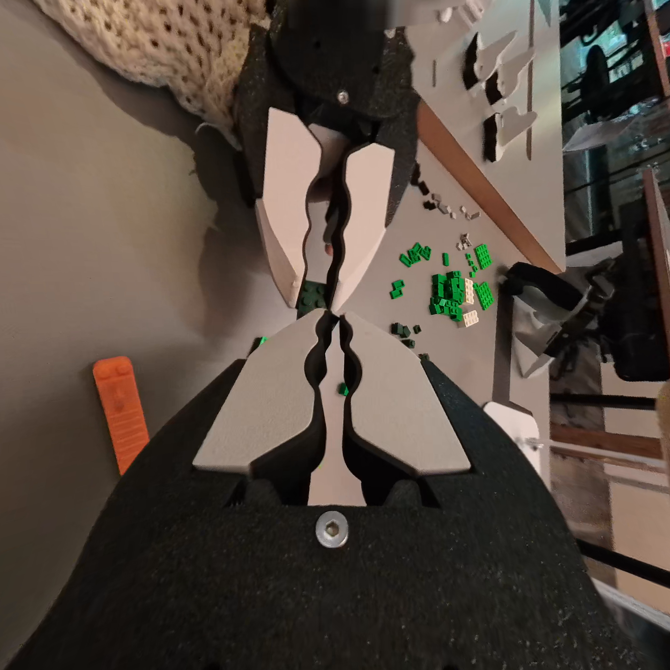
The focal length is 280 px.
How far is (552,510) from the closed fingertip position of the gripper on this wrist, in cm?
10.7

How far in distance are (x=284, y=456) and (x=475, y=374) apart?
356 mm

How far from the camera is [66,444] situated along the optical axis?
5.50 inches

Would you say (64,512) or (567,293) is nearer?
(64,512)

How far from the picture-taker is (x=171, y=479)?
6.0 centimetres

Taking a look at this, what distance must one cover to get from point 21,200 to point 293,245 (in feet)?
0.453

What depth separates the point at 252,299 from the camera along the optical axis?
0.204 meters

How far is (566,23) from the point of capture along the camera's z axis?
2.585m

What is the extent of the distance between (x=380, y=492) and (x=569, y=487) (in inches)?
117.54

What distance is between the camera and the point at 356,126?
0.146 m

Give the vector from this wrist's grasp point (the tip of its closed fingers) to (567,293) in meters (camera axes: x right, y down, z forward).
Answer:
(0.318, -0.047, 0.242)

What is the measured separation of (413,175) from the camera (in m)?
0.330

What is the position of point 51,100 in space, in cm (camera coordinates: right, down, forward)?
(-15.3, -12.7, 15.2)

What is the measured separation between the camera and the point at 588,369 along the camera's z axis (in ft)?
9.063

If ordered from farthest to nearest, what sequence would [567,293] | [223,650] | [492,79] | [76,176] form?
[492,79] > [567,293] > [76,176] > [223,650]

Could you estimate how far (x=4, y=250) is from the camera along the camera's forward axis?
0.444 feet

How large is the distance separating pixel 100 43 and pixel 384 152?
167 mm

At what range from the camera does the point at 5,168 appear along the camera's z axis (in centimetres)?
13.9

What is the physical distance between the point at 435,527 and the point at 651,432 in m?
3.673

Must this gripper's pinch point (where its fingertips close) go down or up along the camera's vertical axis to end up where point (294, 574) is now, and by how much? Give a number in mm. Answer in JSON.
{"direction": "down", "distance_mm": 47}

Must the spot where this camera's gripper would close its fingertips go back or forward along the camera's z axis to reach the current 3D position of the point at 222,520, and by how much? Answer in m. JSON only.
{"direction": "back", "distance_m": 0.093}

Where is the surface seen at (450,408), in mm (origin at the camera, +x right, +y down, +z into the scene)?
(32, 20, 78)

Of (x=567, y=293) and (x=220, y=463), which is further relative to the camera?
(x=567, y=293)

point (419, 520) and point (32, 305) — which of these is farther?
point (32, 305)

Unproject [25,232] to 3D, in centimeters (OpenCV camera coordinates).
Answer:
(-15.5, -5.1, 14.0)

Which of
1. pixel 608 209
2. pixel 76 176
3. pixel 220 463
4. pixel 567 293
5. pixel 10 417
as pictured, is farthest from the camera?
pixel 608 209

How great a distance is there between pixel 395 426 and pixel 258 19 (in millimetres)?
228
